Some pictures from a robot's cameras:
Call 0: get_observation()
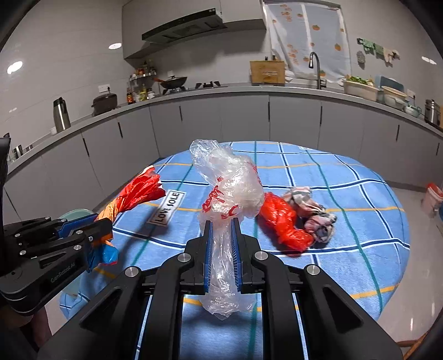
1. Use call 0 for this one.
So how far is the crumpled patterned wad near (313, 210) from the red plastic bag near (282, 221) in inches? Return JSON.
{"value_in": 1.8}
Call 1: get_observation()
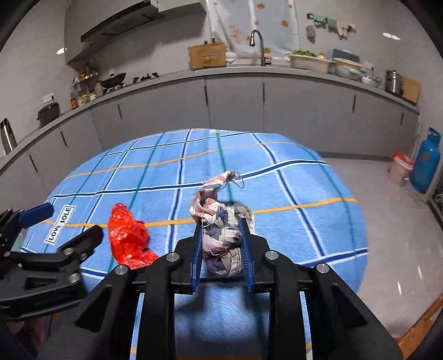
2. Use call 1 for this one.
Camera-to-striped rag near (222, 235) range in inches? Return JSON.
{"value_in": 4.3}
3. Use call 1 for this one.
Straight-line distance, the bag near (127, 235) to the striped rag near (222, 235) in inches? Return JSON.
{"value_in": 3.8}
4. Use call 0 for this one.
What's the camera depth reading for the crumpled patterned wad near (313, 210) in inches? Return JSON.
{"value_in": 7.7}
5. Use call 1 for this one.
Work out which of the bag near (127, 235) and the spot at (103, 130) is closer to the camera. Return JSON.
{"value": "bag near (127, 235)"}
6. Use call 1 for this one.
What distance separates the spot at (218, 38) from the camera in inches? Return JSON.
{"value_in": 49.4}
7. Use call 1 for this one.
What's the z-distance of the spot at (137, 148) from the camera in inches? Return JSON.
{"value_in": 15.5}
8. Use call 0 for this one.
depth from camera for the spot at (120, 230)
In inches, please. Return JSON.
{"value_in": 9.4}
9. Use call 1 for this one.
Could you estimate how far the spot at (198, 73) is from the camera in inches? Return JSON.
{"value_in": 41.9}
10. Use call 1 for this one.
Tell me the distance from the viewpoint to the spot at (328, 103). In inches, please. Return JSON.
{"value_in": 41.6}
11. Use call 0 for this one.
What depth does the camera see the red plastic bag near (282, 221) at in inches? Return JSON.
{"value_in": 7.7}
